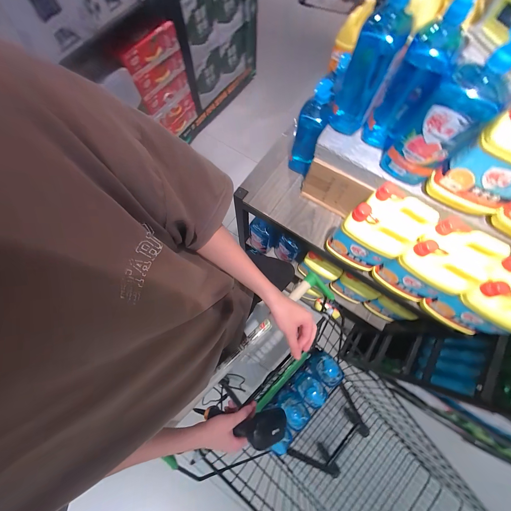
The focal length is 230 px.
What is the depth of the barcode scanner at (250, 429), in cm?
47.8
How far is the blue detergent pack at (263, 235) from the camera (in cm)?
100.3
